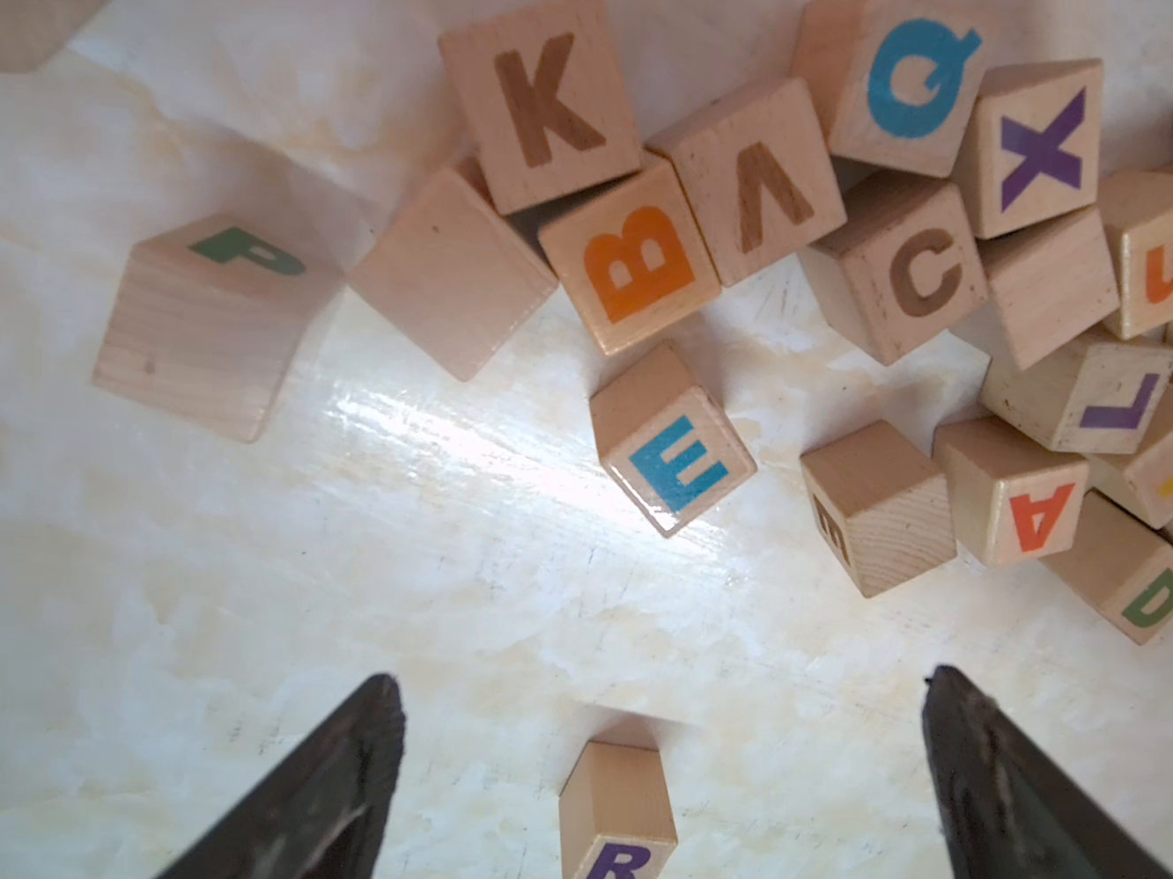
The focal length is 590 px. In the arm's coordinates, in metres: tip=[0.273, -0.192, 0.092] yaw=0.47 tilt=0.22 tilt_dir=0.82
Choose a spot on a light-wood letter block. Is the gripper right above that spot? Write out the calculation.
Light-wood letter block: pixel (871, 479)
Where the gripper would land: (596, 443)
Offset right in the picture ~ 0.072 m
Offset up in the picture ~ -0.006 m
Picture right, in the arm's axes = (cos(yaw), sin(yaw)) = (cos(0.47), sin(0.47)) = (0.892, 0.453)
Picture up, in the arm's axes = (-sin(yaw), cos(yaw)) = (-0.453, 0.892)
Move = offset right * picture right + offset up * picture up = 0.072 * (0.892, 0.453) + (-0.006) * (-0.453, 0.892) = (0.067, 0.027) m
Goal = tip + move = (0.273, -0.192) + (0.067, 0.027) = (0.340, -0.165) m
Length of the move = sqrt(0.067**2 + 0.027**2) = 0.072 m
Lined up (within 0.02 m)? 0.072 >= 0.02, so no
